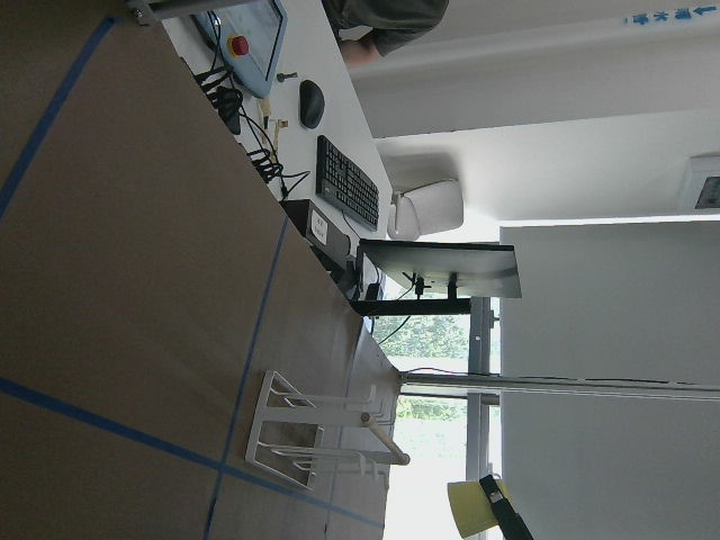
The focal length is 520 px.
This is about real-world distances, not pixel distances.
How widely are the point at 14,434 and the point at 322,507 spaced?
66.6 centimetres

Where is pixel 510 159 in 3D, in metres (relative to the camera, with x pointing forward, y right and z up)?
(2.439, 0.697, 0.531)

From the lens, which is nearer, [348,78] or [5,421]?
[5,421]

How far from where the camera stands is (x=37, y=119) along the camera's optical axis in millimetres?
432

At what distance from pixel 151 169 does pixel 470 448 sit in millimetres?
2439

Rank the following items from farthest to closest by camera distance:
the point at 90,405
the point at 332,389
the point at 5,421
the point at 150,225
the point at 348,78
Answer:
the point at 348,78
the point at 332,389
the point at 150,225
the point at 90,405
the point at 5,421

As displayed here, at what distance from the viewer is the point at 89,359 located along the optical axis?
0.480m

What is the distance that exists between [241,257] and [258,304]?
8.1cm

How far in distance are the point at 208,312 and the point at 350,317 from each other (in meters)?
0.510

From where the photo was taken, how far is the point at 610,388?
1.293 meters

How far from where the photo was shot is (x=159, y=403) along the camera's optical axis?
0.566m

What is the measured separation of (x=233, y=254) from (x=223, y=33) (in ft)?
1.215

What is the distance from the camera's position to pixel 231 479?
0.692m

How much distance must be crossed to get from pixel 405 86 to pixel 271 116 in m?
1.619

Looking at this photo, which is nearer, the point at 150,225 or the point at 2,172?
the point at 2,172

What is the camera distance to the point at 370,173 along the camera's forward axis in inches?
63.68

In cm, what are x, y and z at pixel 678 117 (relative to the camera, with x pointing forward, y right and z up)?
(207.4, 126.8, 61.9)

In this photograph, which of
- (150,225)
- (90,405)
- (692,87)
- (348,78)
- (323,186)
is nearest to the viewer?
(90,405)

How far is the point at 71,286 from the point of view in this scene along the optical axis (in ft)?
1.517

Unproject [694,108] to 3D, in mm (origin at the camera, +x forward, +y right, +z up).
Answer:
(2031, 1304, 642)

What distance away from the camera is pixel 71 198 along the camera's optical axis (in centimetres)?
46.3

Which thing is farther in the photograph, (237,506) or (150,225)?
(237,506)

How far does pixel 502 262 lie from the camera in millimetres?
1088
